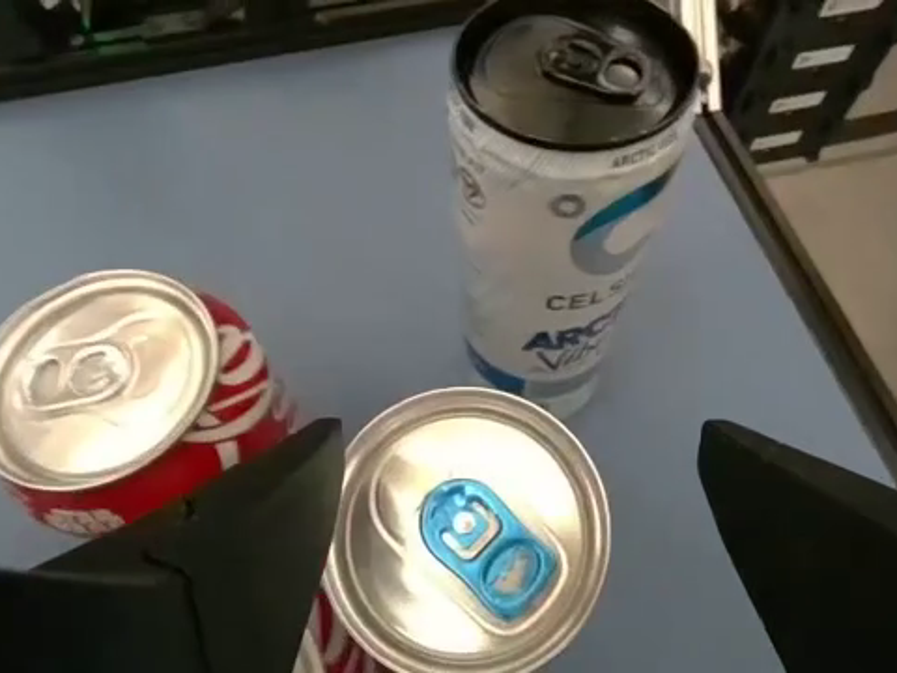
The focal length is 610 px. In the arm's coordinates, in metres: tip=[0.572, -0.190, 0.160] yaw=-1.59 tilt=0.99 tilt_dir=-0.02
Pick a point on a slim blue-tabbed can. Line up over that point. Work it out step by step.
Slim blue-tabbed can: at (466, 518)
Going straight down, the gripper lands at: (519, 481)
Error right in the picture ≈ -0.010 m
Error up in the picture ≈ -0.007 m
Picture right, in the arm's axes = (cos(yaw), sin(yaw)) = (cos(-1.59), sin(-1.59)) = (-0.019, -1.000)
Picture up, in the arm's axes = (-sin(yaw), cos(yaw)) = (1.000, -0.019)
Move = error right × picture right + error up × picture up = -0.010 × (-0.019, -1.000) + (-0.007) × (1.000, -0.019) = (-0.007, 0.010) m
Goal = tip + move = (0.572, -0.190) + (-0.007, 0.010) = (0.565, -0.180) m
Distance to move = √((-0.007)² + 0.010²) = 0.012 m
Already lined up (within 0.02 m)? 0.012 < 0.02, so yes
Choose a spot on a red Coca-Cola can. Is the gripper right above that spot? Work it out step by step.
Red Coca-Cola can: at (109, 400)
Going straight down, the gripper lands at: (519, 481)
Error right in the picture ≈ -0.087 m
Error up in the picture ≈ 0.017 m
Picture right, in the arm's axes = (cos(yaw), sin(yaw)) = (cos(-1.59), sin(-1.59)) = (-0.019, -1.000)
Picture up, in the arm's axes = (-sin(yaw), cos(yaw)) = (1.000, -0.019)
Move = error right × picture right + error up × picture up = -0.087 × (-0.019, -1.000) + 0.017 × (1.000, -0.019) = (0.019, 0.087) m
Goal = tip + move = (0.572, -0.190) + (0.019, 0.087) = (0.591, -0.103) m
Distance to move = √(0.019² + 0.087²) = 0.089 m
Lined up (within 0.02 m)? 0.089 ≥ 0.02, so no
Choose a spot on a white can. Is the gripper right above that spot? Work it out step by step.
White can: at (565, 195)
Going straight down, the gripper lands at: (519, 481)
Error right in the picture ≈ 0.012 m
Error up in the picture ≈ 0.058 m
Picture right, in the arm's axes = (cos(yaw), sin(yaw)) = (cos(-1.59), sin(-1.59)) = (-0.019, -1.000)
Picture up, in the arm's axes = (-sin(yaw), cos(yaw)) = (1.000, -0.019)
Move = error right × picture right + error up × picture up = 0.012 × (-0.019, -1.000) + 0.058 × (1.000, -0.019) = (0.058, -0.013) m
Goal = tip + move = (0.572, -0.190) + (0.058, -0.013) = (0.630, -0.203) m
Distance to move = √(0.058² + (-0.013)²) = 0.059 m
Lined up (within 0.02 m)? 0.059 ≥ 0.02, so no
